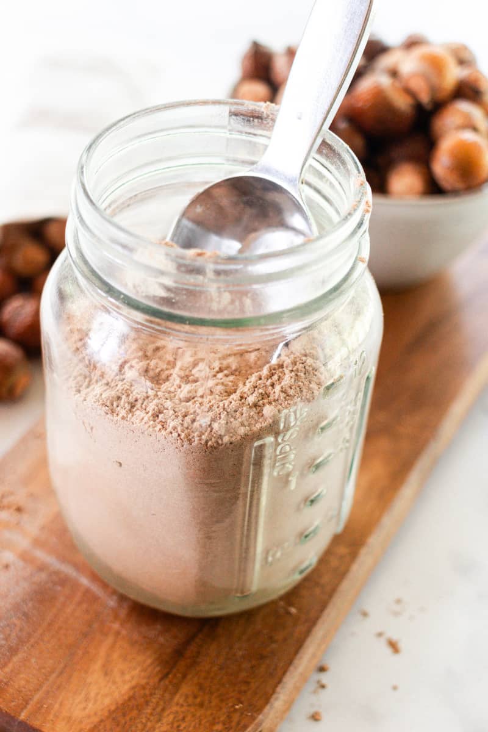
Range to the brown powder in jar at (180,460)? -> 30.3 centimetres, roughly.
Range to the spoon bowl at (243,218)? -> 32.4 centimetres, roughly.
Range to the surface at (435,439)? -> 41.8 centimetres, roughly.
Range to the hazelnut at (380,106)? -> 44.0 centimetres, roughly.
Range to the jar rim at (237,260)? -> 28.3 centimetres, roughly.
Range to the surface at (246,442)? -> 30.2 centimetres, roughly.
